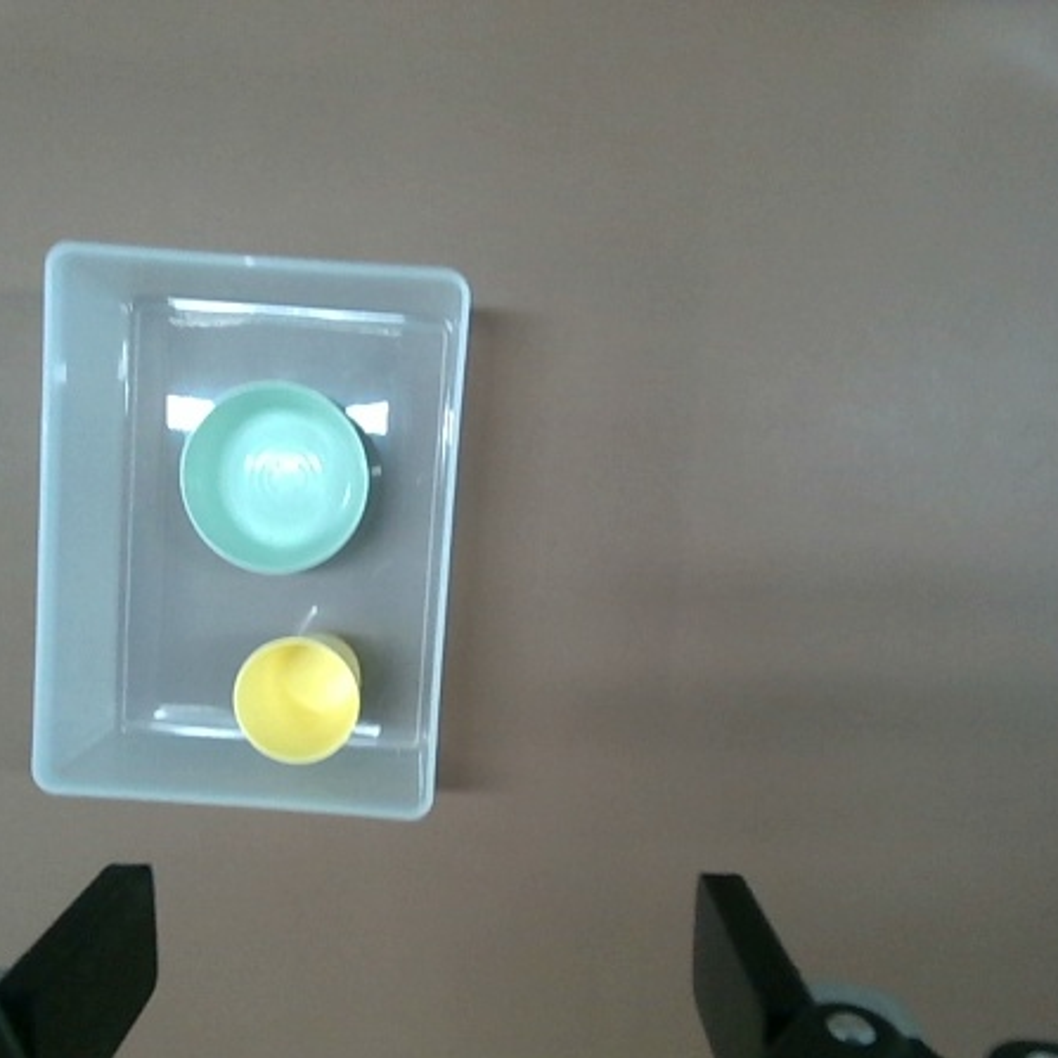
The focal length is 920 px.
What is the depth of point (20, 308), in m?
0.617
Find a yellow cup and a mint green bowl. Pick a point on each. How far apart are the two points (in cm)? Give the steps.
Yellow cup: pixel (297, 697), depth ≈ 59.9 cm
Mint green bowl: pixel (275, 460), depth ≈ 62.9 cm
Gap in the image plane ≈ 16.0 cm
Depth gap = 62.9 − 59.9 = 3.0 cm
Total distance = √(gap in the image plane² + depth gap²) = √(16.0² + 3.0²) = 16.3 cm
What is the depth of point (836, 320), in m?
0.622
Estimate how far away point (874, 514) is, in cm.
63.4
